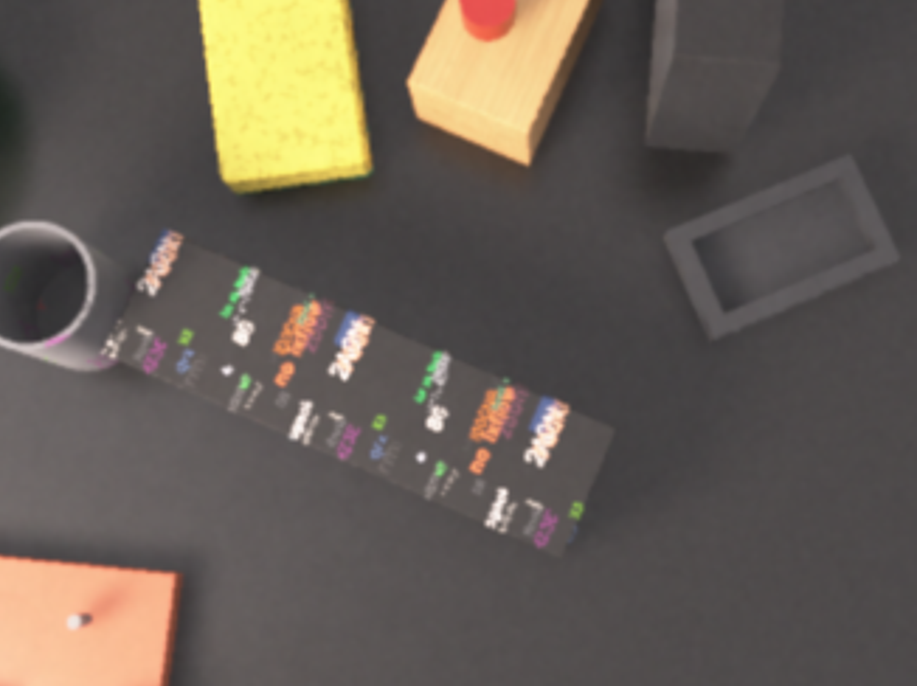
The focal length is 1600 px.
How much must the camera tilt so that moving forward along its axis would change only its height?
roughly 7 degrees

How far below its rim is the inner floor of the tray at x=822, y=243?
roughly 0.009 meters

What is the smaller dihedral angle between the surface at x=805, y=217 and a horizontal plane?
roughly 0 degrees

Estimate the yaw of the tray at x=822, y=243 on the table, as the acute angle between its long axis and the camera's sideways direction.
roughly 23 degrees

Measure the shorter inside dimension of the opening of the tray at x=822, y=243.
roughly 0.033 meters

